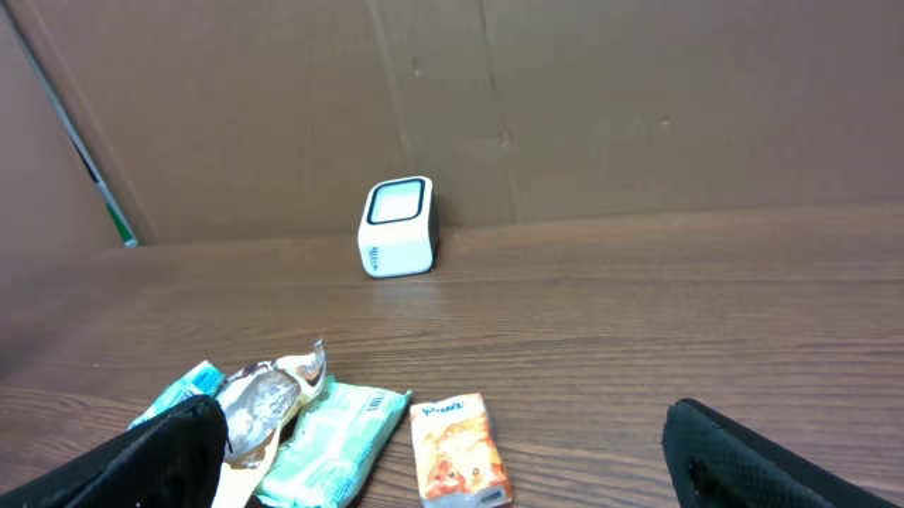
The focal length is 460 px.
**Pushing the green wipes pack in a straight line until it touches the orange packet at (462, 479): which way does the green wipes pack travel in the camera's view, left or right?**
right

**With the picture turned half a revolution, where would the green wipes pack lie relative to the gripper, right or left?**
right

